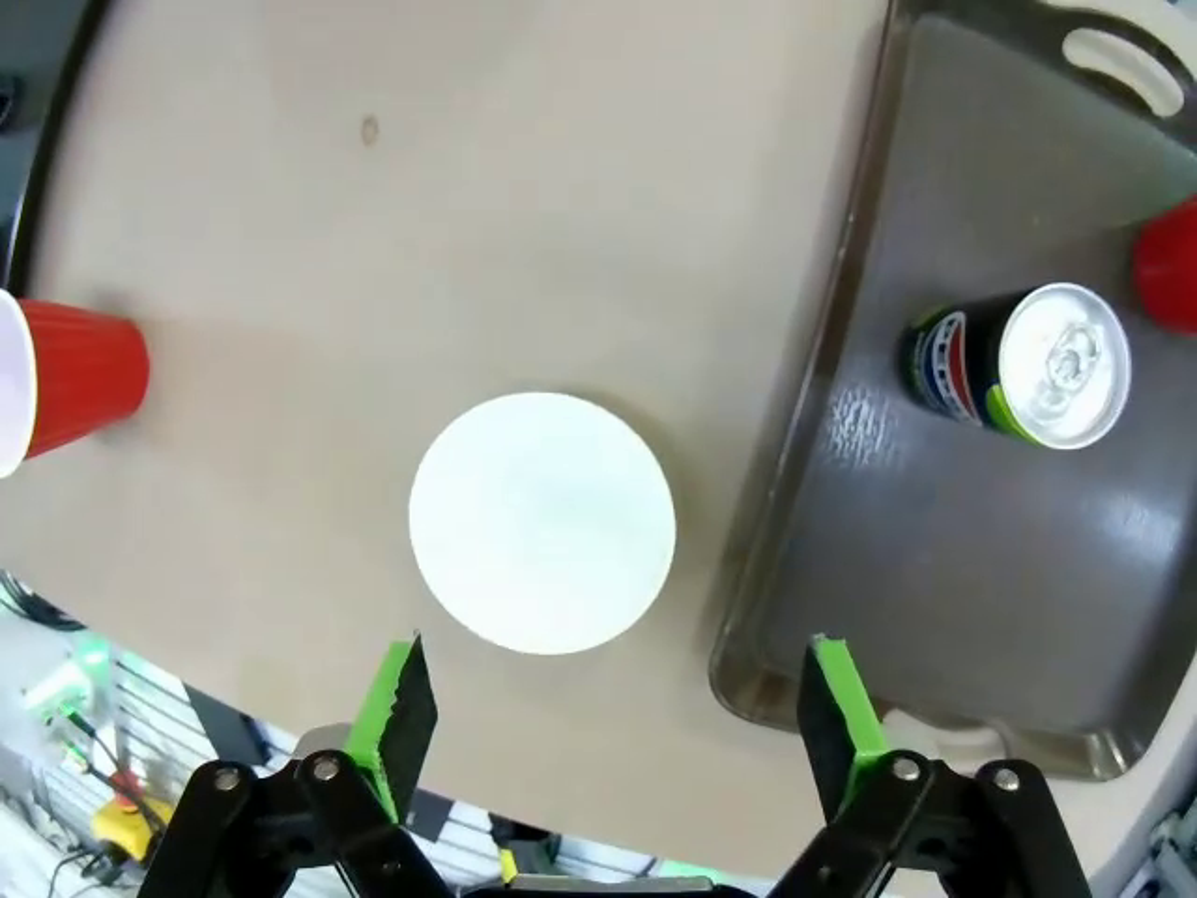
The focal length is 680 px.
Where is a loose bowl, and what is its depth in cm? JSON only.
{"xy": [545, 526], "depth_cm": 27.4}
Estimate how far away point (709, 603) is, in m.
0.326
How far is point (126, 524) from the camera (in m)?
0.362
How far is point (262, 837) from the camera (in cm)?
9.0
